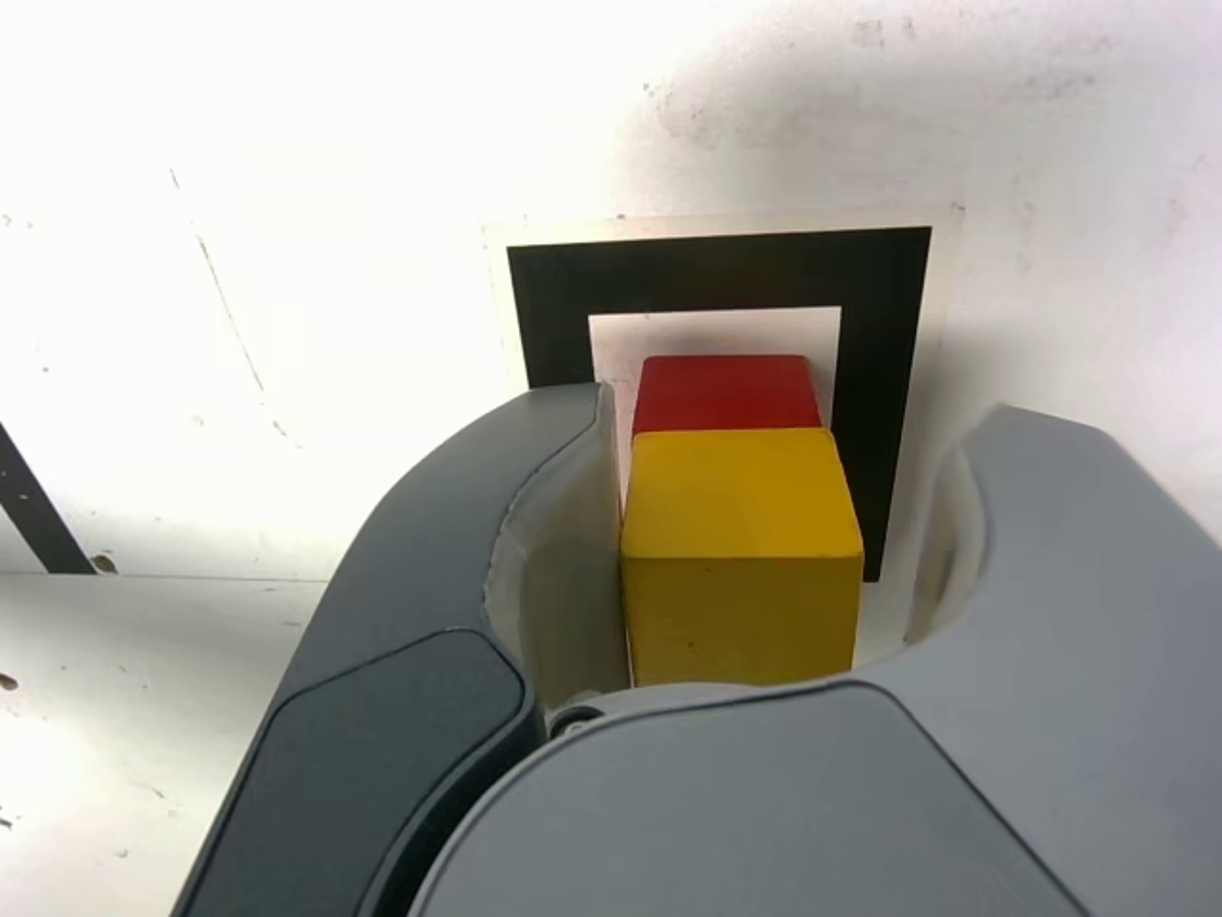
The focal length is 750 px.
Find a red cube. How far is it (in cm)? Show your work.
Location: (726, 392)
Edge pixels: (639, 395), (814, 388)
Span in the image = √((814 − 639)² + (395 − 388)²) = 175 px
Actual span ≈ 4.0 cm
Depth = focal length × actual span ÷ span in the image = 750 × 4.0 ÷ 175 = 17.1 cm
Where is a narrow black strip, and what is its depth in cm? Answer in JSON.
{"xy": [35, 518], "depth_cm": 25.2}
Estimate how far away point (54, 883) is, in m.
0.41
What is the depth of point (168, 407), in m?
0.22
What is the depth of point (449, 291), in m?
0.19
